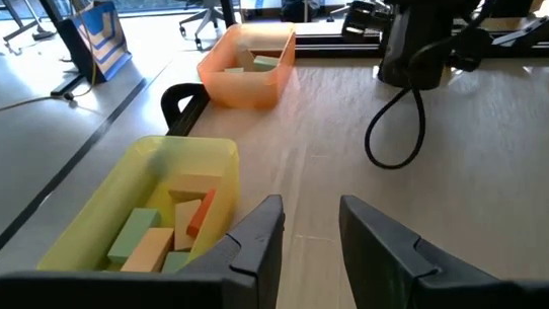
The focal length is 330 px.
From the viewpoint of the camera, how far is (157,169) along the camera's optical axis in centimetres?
40.3

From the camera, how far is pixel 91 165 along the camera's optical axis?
181.9 centimetres

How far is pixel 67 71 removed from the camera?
275.2 centimetres

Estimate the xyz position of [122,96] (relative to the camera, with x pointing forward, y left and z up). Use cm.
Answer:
(235.6, 110.1, 41.7)

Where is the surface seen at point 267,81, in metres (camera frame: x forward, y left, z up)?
(0.478, 0.010, 0.106)

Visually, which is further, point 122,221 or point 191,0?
point 191,0

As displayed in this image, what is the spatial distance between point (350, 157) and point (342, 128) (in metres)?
0.06

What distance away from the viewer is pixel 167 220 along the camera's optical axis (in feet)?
1.20

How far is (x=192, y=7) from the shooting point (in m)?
3.16

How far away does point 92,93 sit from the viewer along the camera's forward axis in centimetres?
243.6

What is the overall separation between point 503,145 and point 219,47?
1.469 ft

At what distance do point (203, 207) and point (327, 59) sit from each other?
39.3 cm

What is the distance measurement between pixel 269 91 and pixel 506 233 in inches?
13.31

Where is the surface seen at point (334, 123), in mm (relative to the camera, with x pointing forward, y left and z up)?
(468, -86, 45)

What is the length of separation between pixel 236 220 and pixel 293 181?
3.24 inches

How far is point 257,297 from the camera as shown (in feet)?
0.20

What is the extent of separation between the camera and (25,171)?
183.9cm

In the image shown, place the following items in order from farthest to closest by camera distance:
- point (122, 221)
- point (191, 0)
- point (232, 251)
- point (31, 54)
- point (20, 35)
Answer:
point (20, 35)
point (31, 54)
point (191, 0)
point (122, 221)
point (232, 251)

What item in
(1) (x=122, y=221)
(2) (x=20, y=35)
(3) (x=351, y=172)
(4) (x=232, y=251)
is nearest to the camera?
(4) (x=232, y=251)

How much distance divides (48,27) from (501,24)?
4.08m

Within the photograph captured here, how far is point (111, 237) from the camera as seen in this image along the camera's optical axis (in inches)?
13.36

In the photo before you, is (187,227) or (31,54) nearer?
(187,227)

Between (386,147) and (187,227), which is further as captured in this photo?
(386,147)
